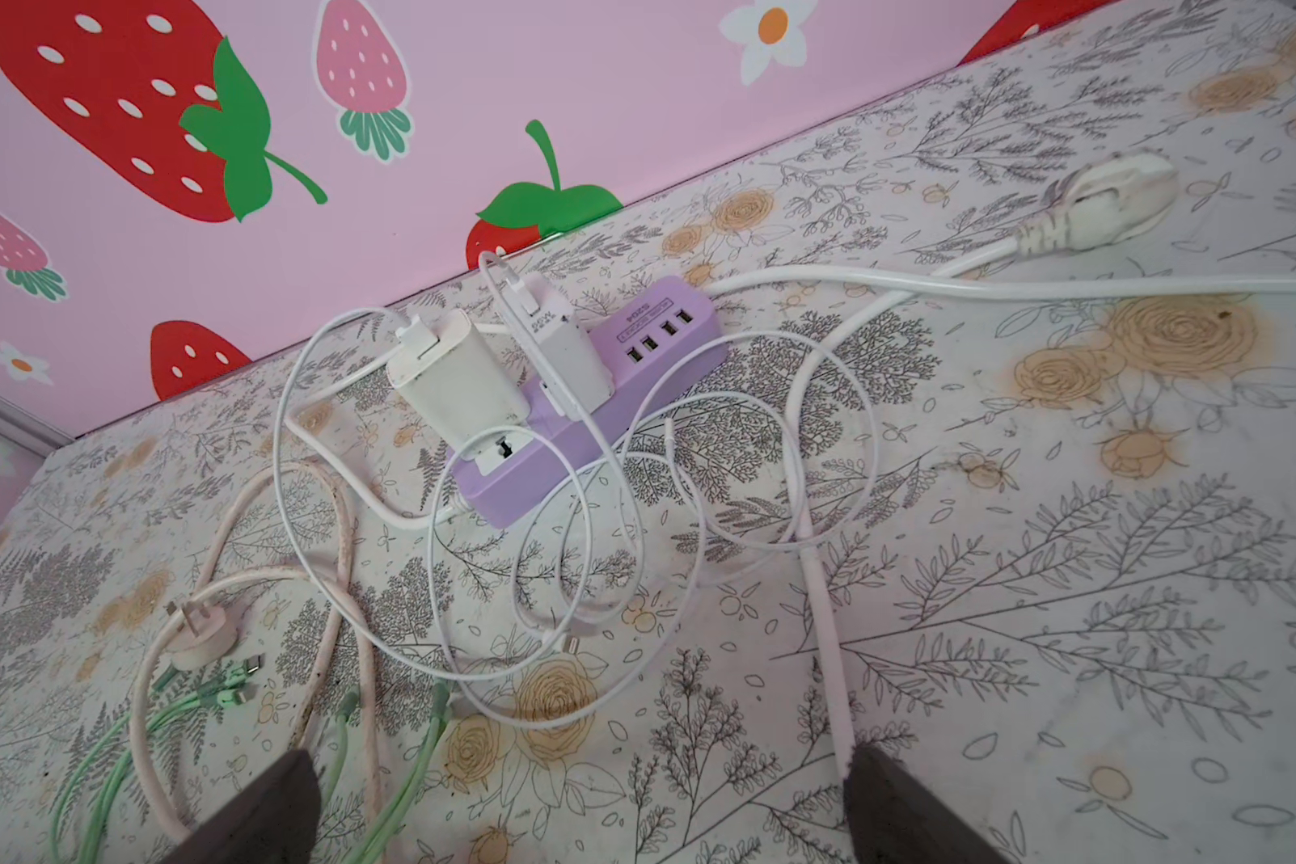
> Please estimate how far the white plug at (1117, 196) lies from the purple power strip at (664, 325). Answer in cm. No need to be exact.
18 centimetres
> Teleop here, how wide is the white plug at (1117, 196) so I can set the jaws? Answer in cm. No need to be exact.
3 centimetres
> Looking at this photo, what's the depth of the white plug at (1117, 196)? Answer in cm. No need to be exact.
21 centimetres
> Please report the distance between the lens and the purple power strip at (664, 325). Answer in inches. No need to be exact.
11 inches
